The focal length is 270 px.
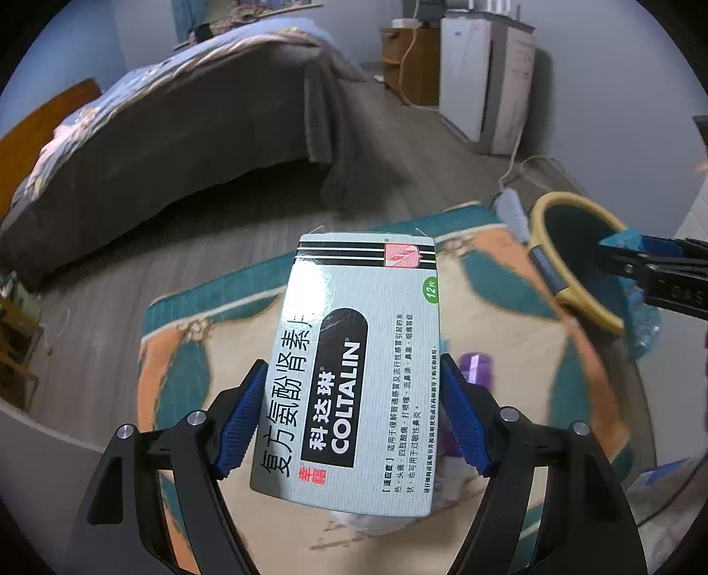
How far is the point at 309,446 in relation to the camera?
8.6 centimetres

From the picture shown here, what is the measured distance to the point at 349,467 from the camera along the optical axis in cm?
8.0

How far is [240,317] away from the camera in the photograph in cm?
27.9

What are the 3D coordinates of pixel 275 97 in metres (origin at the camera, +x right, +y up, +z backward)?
(-0.184, 0.457, -0.500)

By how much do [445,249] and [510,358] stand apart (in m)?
0.144

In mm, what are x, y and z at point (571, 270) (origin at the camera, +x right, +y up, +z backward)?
(431, 43, -414)

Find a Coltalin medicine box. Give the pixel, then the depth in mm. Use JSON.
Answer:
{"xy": [354, 376], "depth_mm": 99}

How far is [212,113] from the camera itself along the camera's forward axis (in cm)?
50.0

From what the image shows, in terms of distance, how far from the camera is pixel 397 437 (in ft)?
0.278

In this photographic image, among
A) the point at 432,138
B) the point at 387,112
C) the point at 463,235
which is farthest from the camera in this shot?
the point at 387,112

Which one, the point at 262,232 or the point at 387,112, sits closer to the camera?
the point at 262,232

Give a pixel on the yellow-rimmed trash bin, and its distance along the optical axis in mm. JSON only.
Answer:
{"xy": [575, 252], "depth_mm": 384}

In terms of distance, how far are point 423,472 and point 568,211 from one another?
0.464m

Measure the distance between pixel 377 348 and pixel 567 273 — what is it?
0.889 ft

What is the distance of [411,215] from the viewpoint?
0.699 m

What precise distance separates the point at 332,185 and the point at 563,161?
2.767 ft

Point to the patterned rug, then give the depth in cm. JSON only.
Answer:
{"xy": [509, 274], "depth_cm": 27.8}

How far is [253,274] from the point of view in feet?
0.998

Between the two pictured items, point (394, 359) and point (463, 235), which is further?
point (463, 235)

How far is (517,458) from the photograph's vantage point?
0.052 meters
